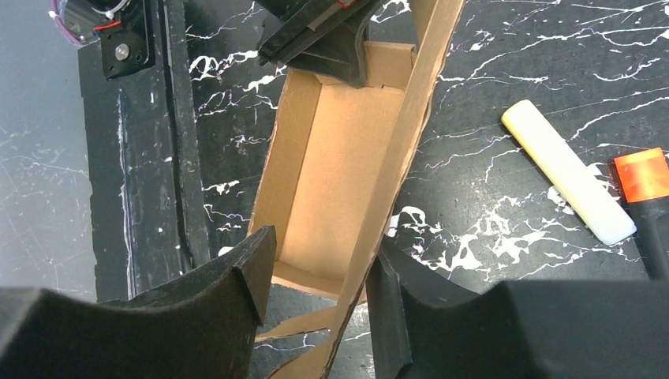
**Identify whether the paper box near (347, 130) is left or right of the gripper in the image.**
right

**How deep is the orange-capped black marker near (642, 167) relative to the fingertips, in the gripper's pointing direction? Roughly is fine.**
7 cm

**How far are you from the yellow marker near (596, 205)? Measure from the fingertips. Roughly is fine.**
21 cm

